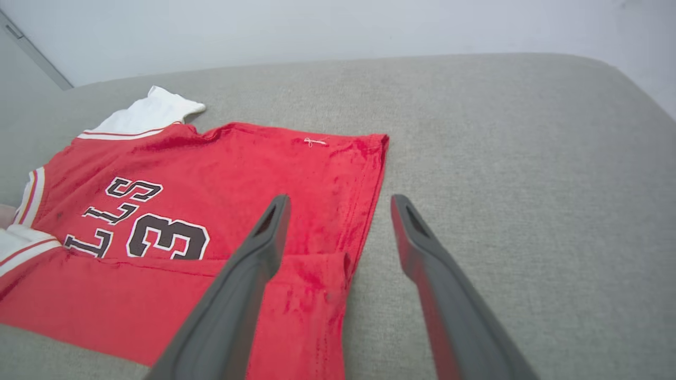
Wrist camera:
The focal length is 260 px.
Question: What depth would a depth sensor at the camera report for the surface at (623, 246), in mm?
Answer: 188 millimeters

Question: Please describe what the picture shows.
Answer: The picture shows a red garment with white trim and black-and-white lettering lying partly folded on a grey surface, with the two dark fingers of a gripper in the foreground.

Question: Which one's nearer, the surface at (202, 138) or the surface at (64, 79)?
Answer: the surface at (202, 138)

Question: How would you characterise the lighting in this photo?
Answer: The scene is evenly and brightly lit, without harsh shadows.

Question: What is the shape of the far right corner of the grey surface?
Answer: The far right corner of the grey surface is rounded.

Question: Does the garment seen at (237, 174) or the surface at (287, 331) sit farther from the camera?
Answer: the garment seen at (237, 174)

